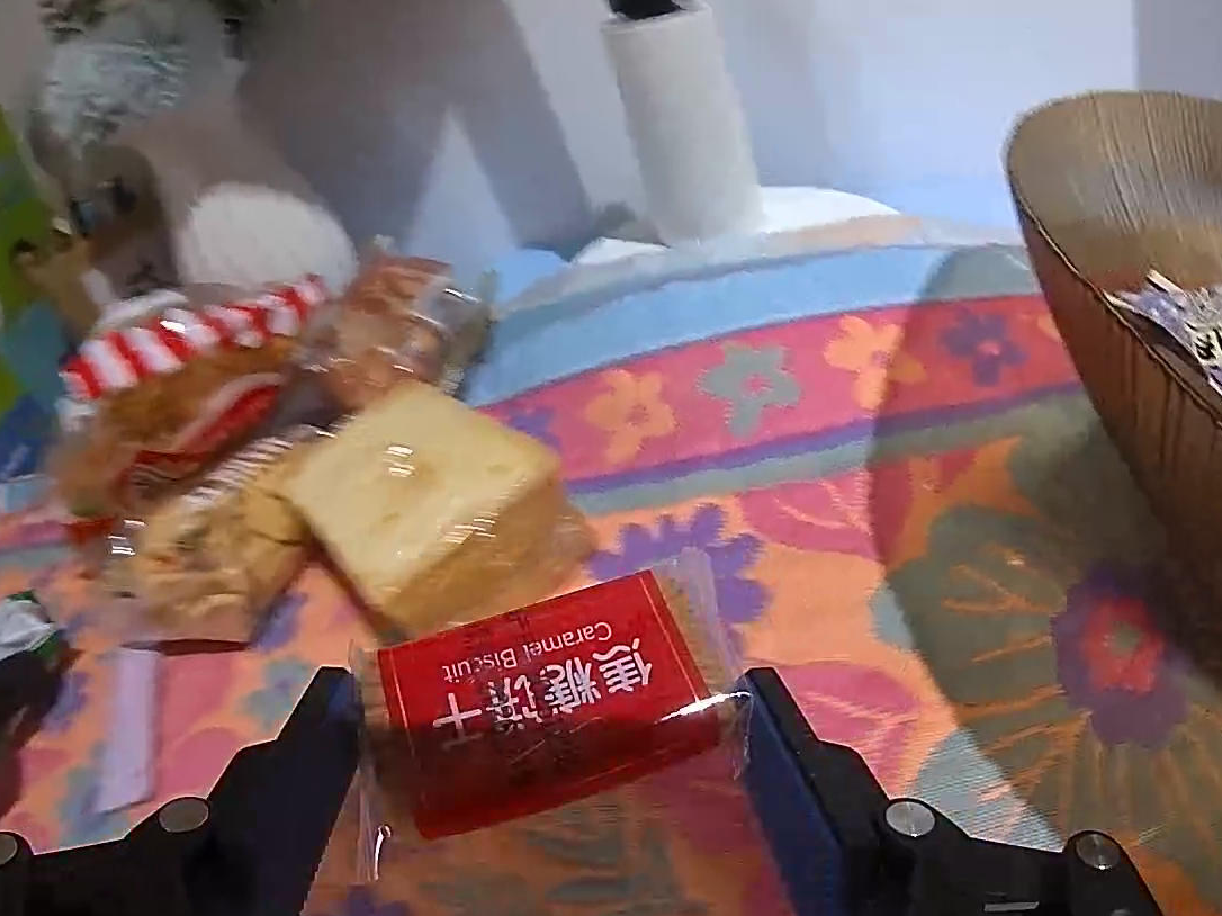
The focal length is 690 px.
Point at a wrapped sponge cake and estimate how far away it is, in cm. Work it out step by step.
Position in the image: (431, 514)
Endpoints: (339, 581), (544, 446)
Size in the image = √((544 - 339)² + (581 - 446)²) = 245 px
Real size ≈ 5.4 cm
Distance from the camera = focal length · real size / size in the image = 690 · 5.4 / 245 = 15.2 cm
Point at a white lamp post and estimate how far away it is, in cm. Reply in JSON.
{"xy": [681, 109], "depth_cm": 22.3}
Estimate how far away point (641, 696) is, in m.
0.099
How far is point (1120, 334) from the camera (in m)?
0.079
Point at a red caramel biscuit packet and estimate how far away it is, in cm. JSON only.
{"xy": [546, 706], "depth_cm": 10.0}
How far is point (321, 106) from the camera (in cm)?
31.6
